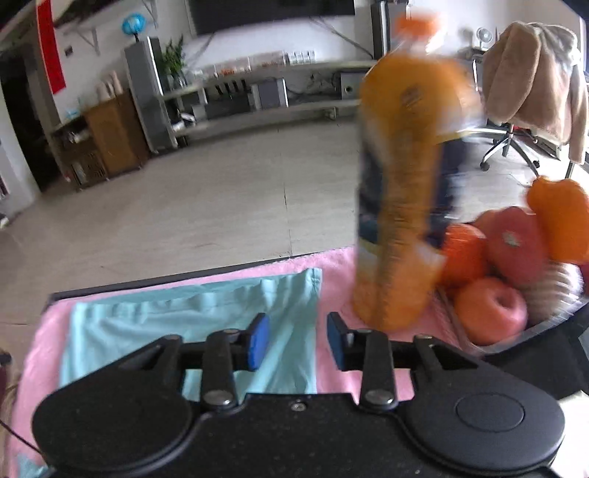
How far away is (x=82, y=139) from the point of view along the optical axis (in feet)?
4.972

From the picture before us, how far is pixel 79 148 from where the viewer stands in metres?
1.555

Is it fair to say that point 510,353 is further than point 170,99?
No

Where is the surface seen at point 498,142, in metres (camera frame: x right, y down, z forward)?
(1.269, -0.713, 1.299)

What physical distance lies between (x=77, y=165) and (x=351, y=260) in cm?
245.0

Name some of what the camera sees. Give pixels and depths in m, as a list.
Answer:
- garment [191,319]: 0.323 m
- orange drink bottle [405,191]: 0.179 m

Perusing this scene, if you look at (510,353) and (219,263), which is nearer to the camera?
(510,353)

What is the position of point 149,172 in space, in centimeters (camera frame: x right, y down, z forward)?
(-108.5, -59.2, 170.4)

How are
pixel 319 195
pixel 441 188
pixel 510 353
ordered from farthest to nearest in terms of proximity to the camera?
pixel 319 195 > pixel 510 353 > pixel 441 188

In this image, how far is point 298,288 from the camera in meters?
0.340

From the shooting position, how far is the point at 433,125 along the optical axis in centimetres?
14.1

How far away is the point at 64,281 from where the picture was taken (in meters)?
0.959

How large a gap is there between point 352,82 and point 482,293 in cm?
200.1

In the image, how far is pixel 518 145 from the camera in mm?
1259

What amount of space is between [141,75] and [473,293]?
2.232 m

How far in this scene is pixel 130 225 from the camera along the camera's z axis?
1219mm

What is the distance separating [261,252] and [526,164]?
1.913 meters

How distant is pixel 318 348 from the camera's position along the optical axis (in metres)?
0.284
